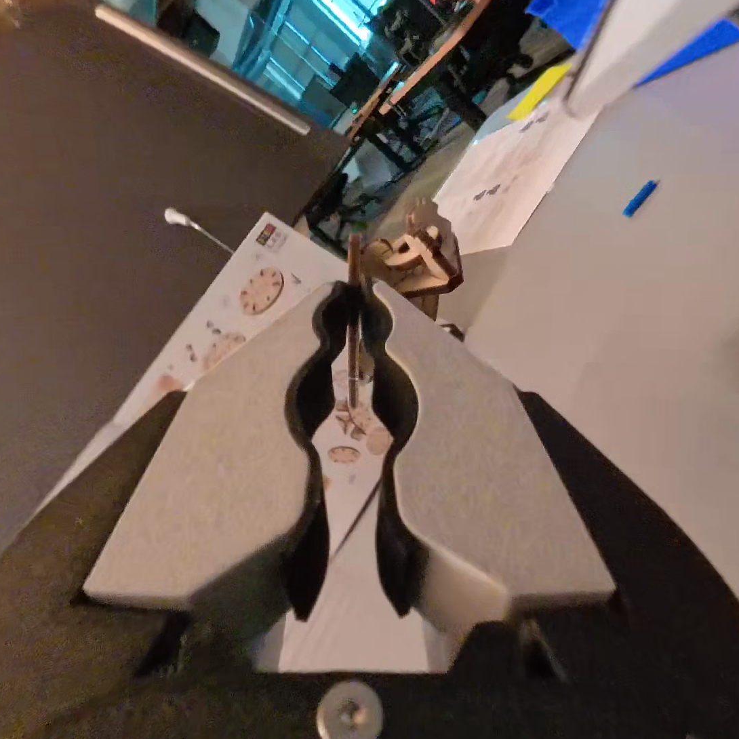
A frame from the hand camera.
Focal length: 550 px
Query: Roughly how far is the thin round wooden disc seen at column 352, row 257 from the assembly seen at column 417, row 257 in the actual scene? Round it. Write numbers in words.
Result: two centimetres
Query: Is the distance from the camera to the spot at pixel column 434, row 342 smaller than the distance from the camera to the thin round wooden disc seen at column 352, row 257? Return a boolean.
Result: true
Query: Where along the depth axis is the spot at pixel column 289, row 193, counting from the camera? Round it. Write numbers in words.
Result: forty-two centimetres
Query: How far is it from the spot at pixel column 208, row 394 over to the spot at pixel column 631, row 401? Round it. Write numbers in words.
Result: twenty centimetres
